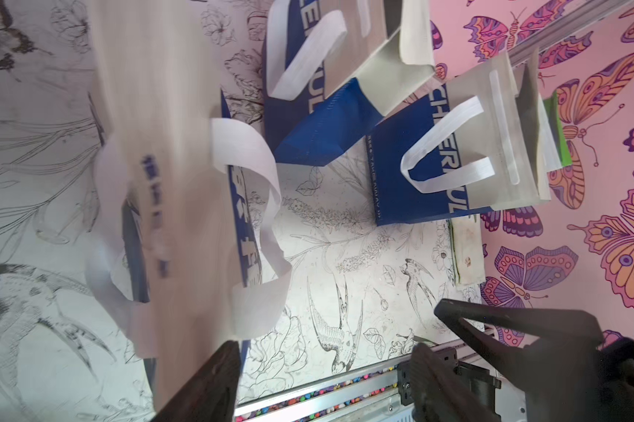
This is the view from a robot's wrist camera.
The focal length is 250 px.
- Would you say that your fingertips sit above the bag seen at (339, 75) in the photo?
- Nope.
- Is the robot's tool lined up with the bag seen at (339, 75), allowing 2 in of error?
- Nope
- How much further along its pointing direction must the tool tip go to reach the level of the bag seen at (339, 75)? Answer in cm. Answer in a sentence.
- The along-axis distance from the fingertips to the bag seen at (339, 75) works out to 21.2 cm.
